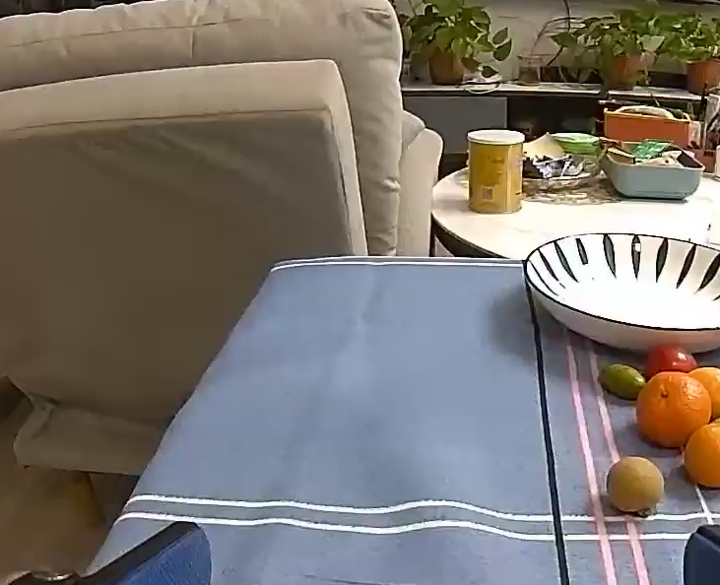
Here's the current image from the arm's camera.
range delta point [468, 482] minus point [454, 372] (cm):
-9.9
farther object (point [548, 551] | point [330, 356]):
point [330, 356]
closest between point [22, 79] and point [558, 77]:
point [22, 79]
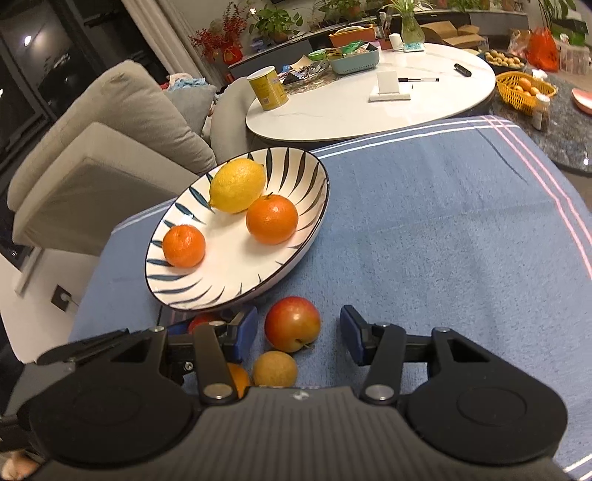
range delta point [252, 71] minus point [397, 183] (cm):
168.0
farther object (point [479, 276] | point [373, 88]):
point [373, 88]
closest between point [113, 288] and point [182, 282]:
point [182, 282]
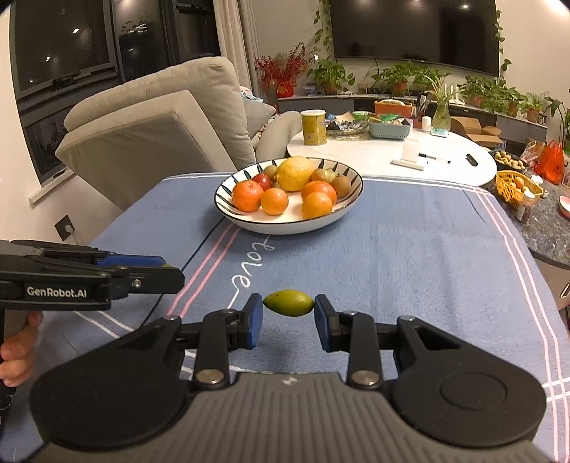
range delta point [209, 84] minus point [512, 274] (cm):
30.5
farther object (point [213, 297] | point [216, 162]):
point [216, 162]
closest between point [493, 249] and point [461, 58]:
point [493, 249]
